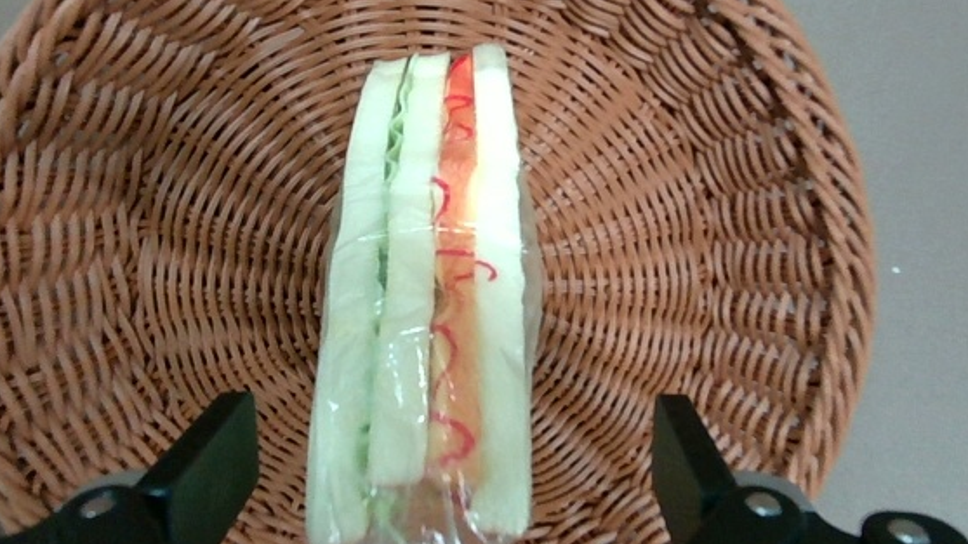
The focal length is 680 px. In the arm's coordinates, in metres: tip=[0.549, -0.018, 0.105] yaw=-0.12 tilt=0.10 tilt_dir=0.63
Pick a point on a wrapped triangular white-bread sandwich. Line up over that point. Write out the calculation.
Wrapped triangular white-bread sandwich: at (430, 320)
Where the gripper would land: (460, 403)
Error right in the picture ≈ -0.006 m
Error up in the picture ≈ 0.020 m
Picture right, in the arm's axes = (cos(yaw), sin(yaw)) = (cos(-0.12), sin(-0.12)) = (0.993, -0.120)
Picture up, in the arm's axes = (-sin(yaw), cos(yaw)) = (0.120, 0.993)
Move = error right × picture right + error up × picture up = -0.006 × (0.993, -0.120) + 0.020 × (0.120, 0.993) = (-0.004, 0.021) m
Target = tip + move = (0.549, -0.018) + (-0.004, 0.021) = (0.545, 0.003) m
Length of the move = √((-0.004)² + 0.021²) = 0.021 m
Lined up to begin with (within 0.02 m)? 0.021 ≥ 0.02, so no
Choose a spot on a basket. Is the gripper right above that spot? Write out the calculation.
Basket: at (139, 179)
Where the gripper would land: (460, 403)
Error right in the picture ≈ -0.114 m
Error up in the picture ≈ 0.049 m
Picture right, in the arm's axes = (cos(yaw), sin(yaw)) = (cos(-0.12), sin(-0.12)) = (0.993, -0.120)
Picture up, in the arm's axes = (-sin(yaw), cos(yaw)) = (0.120, 0.993)
Move = error right × picture right + error up × picture up = -0.114 × (0.993, -0.120) + 0.049 × (0.120, 0.993) = (-0.107, 0.062) m
Target = tip + move = (0.549, -0.018) + (-0.107, 0.062) = (0.442, 0.044) m
Length of the move = √((-0.107)² + 0.062²) = 0.124 m
Lined up (within 0.02 m)? 0.124 ≥ 0.02, so no
